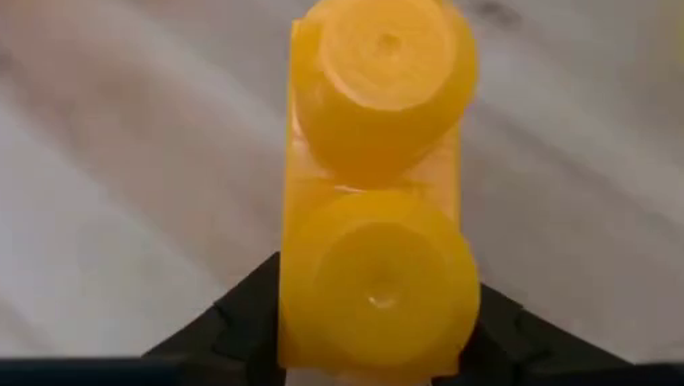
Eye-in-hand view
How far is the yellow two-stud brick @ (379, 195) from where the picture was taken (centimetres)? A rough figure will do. 7 centimetres
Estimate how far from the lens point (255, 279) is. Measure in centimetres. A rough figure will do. 9 centimetres
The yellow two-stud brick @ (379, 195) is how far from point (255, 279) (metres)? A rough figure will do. 0.03 metres
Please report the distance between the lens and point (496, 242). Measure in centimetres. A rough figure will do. 11 centimetres
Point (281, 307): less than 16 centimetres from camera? yes
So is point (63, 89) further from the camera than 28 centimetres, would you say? no
